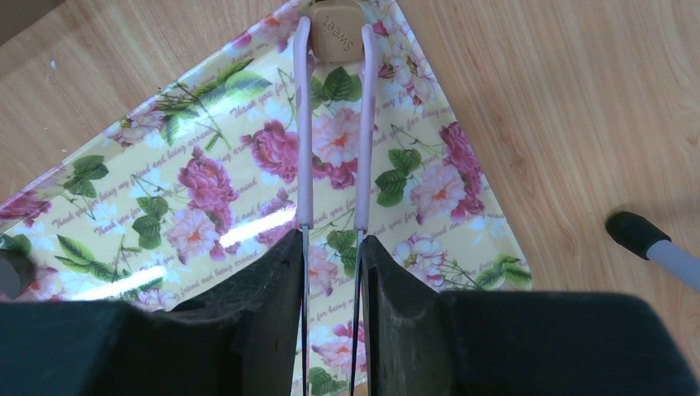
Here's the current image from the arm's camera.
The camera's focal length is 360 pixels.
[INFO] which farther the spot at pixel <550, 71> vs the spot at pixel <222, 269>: The spot at pixel <222, 269>
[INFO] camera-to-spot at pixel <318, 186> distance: 205 mm
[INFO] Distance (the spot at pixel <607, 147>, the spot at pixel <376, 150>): 132 mm
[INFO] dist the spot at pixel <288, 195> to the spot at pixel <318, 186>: 18 mm
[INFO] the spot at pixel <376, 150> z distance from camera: 199 mm
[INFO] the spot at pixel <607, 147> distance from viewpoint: 200 mm
